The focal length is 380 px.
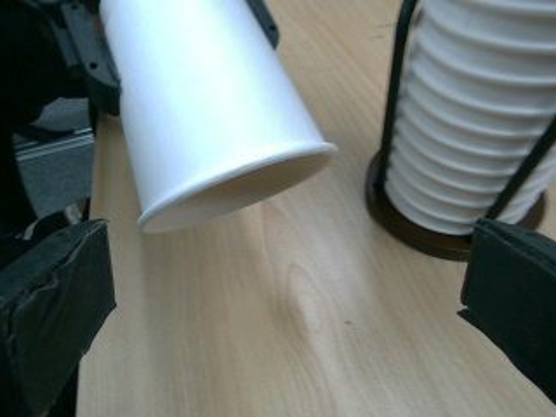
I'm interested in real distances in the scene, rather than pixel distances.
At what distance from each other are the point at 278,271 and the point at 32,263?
17.6cm

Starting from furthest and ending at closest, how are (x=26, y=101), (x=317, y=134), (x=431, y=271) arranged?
(x=26, y=101), (x=431, y=271), (x=317, y=134)

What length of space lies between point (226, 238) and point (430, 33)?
0.529 feet

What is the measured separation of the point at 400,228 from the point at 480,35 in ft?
0.386

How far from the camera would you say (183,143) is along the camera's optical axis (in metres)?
0.117

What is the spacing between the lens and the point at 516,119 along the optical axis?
0.528 feet

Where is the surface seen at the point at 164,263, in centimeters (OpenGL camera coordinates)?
(-7.4, -3.5, -24.0)

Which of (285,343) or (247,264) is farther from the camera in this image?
(247,264)

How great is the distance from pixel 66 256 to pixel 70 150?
1.460 metres

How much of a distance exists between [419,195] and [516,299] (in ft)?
0.490

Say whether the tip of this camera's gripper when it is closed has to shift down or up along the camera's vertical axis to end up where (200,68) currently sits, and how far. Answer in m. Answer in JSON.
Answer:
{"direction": "up", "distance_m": 0.053}

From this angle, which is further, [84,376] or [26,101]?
[26,101]

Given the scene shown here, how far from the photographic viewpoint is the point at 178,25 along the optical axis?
0.130 meters

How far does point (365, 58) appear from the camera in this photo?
1.246 ft

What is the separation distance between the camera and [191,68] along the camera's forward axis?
4.86 inches

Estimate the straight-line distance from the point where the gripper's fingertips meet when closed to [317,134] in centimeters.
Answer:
4.0

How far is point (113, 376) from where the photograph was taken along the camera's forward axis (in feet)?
0.643

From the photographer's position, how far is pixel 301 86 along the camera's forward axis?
359 mm

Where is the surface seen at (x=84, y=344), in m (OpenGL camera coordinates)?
(-0.039, -0.027, -0.072)

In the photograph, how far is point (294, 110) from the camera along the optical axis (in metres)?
0.130

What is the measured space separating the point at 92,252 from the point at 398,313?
0.177 meters

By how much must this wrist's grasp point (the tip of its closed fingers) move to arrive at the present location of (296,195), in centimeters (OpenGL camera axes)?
(1.1, 1.6, -15.8)

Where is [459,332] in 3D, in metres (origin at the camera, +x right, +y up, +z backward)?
(0.094, -0.065, -0.203)

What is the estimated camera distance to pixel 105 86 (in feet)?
0.444

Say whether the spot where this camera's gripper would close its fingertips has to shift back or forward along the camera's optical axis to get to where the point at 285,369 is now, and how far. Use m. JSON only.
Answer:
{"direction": "forward", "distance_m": 0.083}

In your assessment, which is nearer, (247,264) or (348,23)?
(247,264)

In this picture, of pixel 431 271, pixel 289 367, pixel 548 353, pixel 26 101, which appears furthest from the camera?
pixel 26 101
